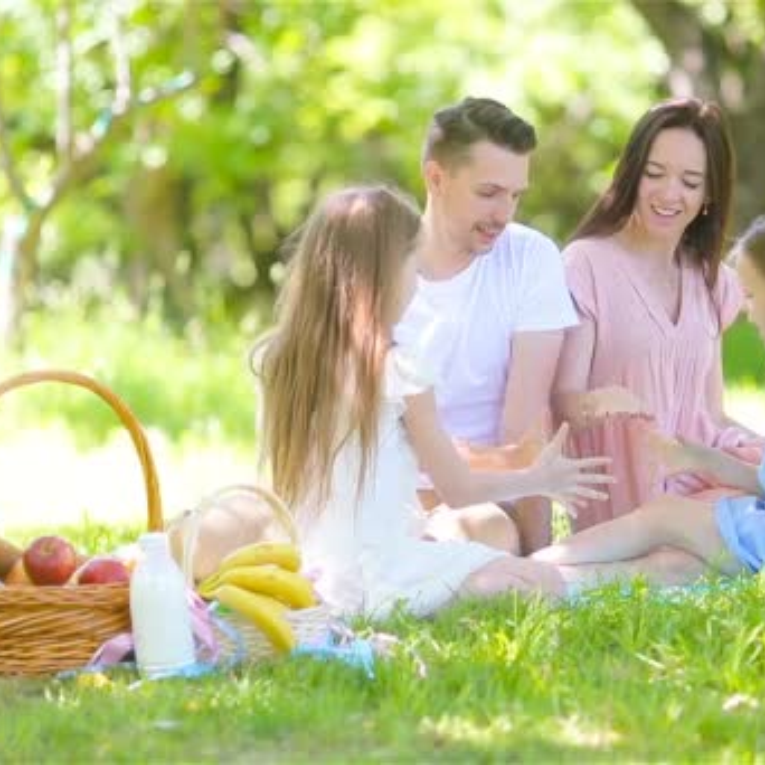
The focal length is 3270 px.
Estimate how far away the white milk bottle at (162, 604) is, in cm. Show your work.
Edge pixels: (150, 532), (167, 675)
Actual span ≈ 28.8 cm
Span in pixels = √((167 − 150)² + (675 − 532)²) = 144 px
Distance = focal length × actual span ÷ span in pixels = 3270 × 28.8 ÷ 144 = 654.0 cm
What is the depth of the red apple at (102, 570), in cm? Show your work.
Edge pixels: (76, 571), (130, 570)
Actual span ≈ 11.5 cm
Span in pixels = √((130 − 76)² + (571 − 570)²) = 54 px
Distance = focal length × actual span ÷ span in pixels = 3270 × 11.5 ÷ 54 = 696.4 cm
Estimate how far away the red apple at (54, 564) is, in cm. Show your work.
Edge pixels: (21, 560), (80, 560)
Actual span ≈ 12.4 cm
Span in pixels = 80 − 21 = 59 px
Distance = focal length × actual span ÷ span in pixels = 3270 × 12.4 ÷ 59 = 687.3 cm
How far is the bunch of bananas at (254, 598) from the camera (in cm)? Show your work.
Edge pixels: (201, 579), (296, 646)
Actual span ≈ 24.3 cm
Span in pixels = √((296 − 201)² + (646 − 579)²) = 116 px
Distance = focal length × actual span ÷ span in pixels = 3270 × 24.3 ÷ 116 = 685.0 cm
